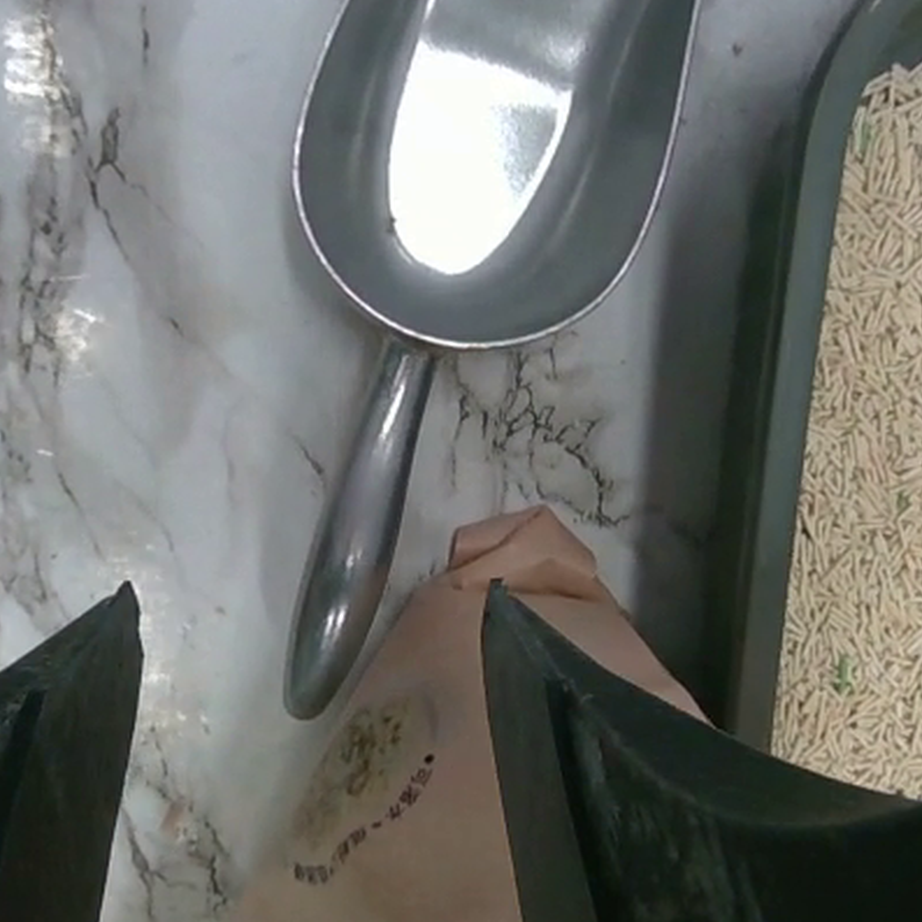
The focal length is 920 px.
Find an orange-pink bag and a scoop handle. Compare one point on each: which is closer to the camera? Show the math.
Orange-pink bag: at (458, 860), depth ≈ 17.0 cm
Scoop handle: at (354, 523), depth ≈ 21.0 cm
Compare the depths: 17.0 < 21.0
Closer: orange-pink bag
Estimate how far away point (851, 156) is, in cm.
23.0
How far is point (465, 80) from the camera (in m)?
0.230
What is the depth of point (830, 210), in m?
0.178
